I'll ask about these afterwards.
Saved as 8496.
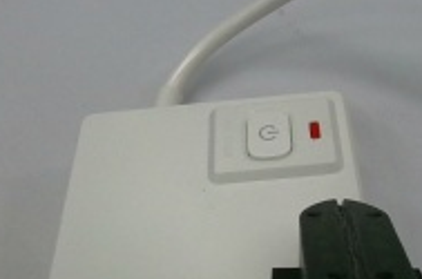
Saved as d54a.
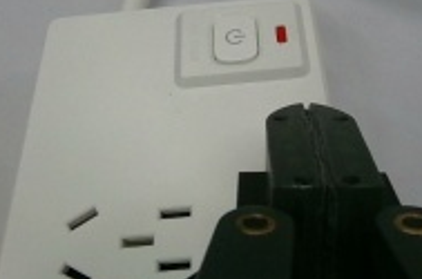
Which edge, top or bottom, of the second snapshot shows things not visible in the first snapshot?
Bottom

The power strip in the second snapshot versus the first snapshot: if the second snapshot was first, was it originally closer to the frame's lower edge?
No

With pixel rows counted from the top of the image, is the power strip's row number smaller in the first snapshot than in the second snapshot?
No

